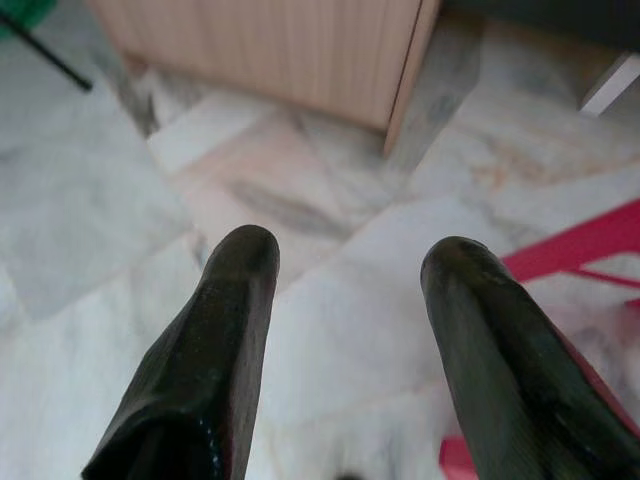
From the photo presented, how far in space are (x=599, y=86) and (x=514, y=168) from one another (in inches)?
9.46

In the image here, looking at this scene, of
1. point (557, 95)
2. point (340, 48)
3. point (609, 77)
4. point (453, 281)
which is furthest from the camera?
point (557, 95)

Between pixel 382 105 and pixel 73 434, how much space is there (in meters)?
0.711

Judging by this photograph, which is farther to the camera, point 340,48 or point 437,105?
point 437,105

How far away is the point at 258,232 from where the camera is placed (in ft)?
0.319

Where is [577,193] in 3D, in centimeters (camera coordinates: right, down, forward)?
(51.8, -9.9, 81.4)

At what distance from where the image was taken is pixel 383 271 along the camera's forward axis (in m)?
0.718

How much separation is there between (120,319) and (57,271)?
16.0 centimetres

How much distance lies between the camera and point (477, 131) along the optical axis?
84.6 cm

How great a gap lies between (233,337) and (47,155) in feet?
3.167

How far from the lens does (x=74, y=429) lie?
619 millimetres

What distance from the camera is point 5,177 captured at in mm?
820

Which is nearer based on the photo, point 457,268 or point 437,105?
point 457,268

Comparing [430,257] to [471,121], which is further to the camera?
[471,121]

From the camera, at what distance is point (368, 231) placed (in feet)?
2.461

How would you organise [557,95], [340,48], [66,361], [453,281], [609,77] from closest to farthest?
1. [453,281]
2. [340,48]
3. [66,361]
4. [609,77]
5. [557,95]

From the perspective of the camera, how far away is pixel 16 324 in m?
0.679

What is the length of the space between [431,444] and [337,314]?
0.797 ft

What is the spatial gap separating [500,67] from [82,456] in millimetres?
1093

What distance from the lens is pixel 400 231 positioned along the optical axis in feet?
2.467

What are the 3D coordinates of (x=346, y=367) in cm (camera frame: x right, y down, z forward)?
(4.0, 20.1, 65.2)

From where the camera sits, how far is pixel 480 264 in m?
0.084

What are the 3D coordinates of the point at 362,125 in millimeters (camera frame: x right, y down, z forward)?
(77, -220, 764)
